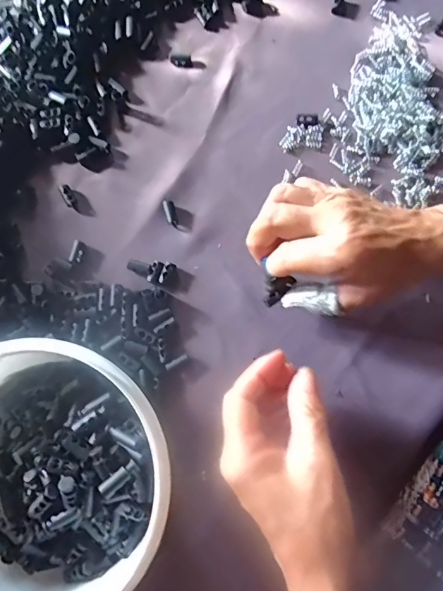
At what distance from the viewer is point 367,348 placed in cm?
32.3

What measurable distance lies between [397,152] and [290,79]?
113 millimetres

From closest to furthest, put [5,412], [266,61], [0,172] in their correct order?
1. [5,412]
2. [0,172]
3. [266,61]

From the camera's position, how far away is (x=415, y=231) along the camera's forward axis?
25.8cm

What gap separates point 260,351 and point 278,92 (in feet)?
0.739

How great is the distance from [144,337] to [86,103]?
0.669 feet

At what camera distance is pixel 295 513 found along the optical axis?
0.223 m

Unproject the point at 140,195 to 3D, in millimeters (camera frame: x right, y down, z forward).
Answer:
(-68, -84, 350)

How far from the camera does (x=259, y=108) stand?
363mm

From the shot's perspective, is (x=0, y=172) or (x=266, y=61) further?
(x=266, y=61)

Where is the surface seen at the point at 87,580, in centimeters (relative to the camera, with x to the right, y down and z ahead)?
(-8.6, 18.3, 27.0)

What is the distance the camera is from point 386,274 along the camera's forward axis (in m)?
0.261

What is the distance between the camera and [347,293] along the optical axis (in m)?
0.277

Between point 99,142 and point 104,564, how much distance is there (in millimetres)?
314

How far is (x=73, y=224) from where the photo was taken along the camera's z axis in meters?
0.346

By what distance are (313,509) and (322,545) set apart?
0.68 inches

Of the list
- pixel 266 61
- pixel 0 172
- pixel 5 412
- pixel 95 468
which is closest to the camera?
pixel 95 468

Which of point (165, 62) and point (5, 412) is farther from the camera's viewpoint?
point (165, 62)

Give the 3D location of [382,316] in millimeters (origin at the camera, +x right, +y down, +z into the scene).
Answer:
(126, 16, 329)

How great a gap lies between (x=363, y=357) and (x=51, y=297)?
0.245m

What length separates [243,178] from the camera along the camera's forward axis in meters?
0.348

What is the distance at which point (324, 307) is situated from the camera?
0.945 ft

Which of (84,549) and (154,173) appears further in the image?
(154,173)
